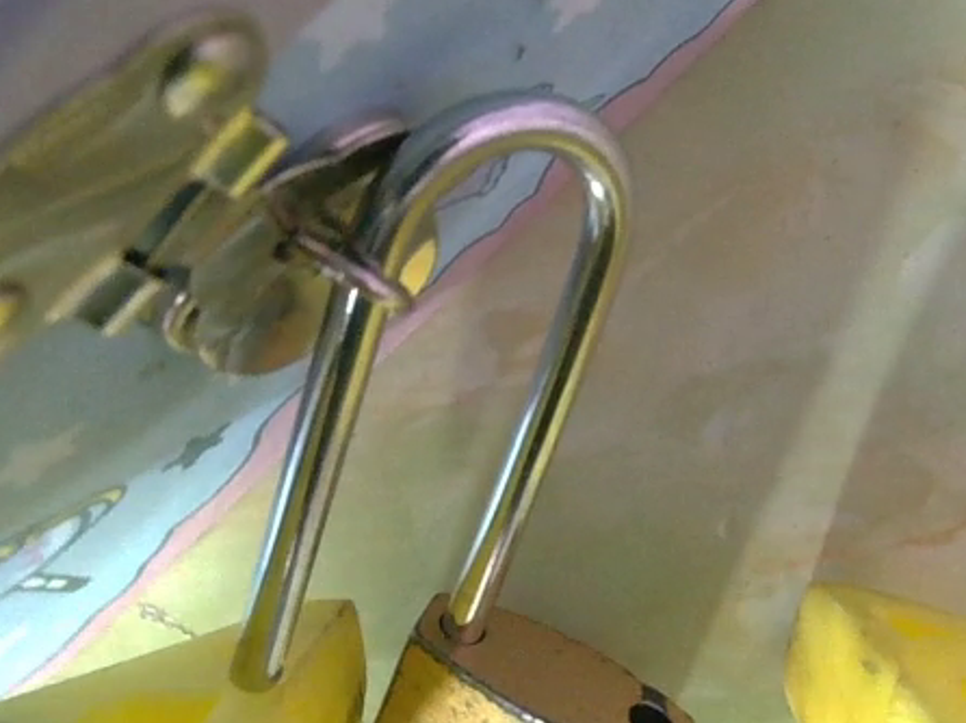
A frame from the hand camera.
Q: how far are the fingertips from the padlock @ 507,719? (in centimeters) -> 1.5 centimeters
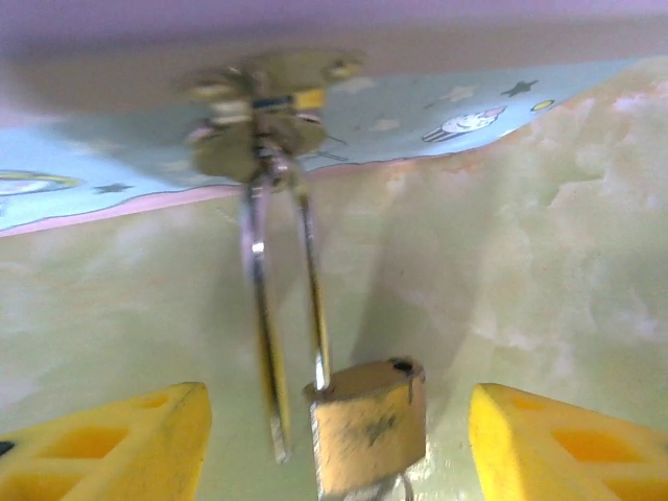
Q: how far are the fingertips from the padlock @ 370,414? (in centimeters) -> 1.1 centimeters
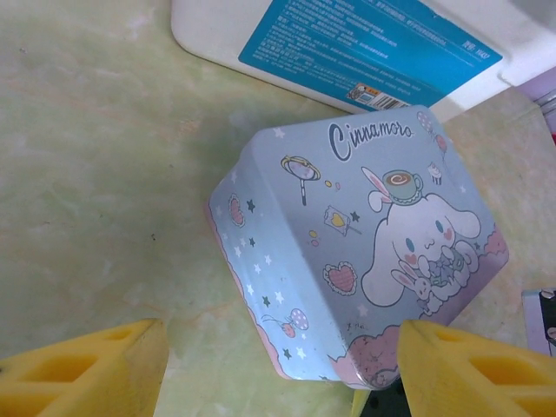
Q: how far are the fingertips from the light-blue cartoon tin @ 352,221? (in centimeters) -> 8.6 centimeters
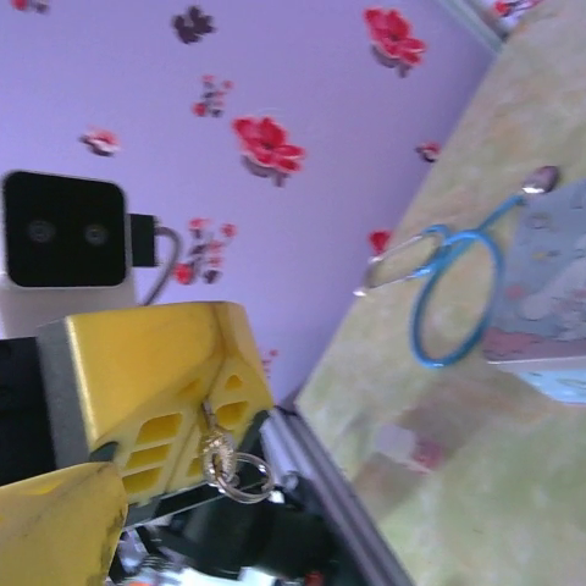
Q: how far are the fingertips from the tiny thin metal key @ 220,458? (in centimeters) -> 5.0 centimeters
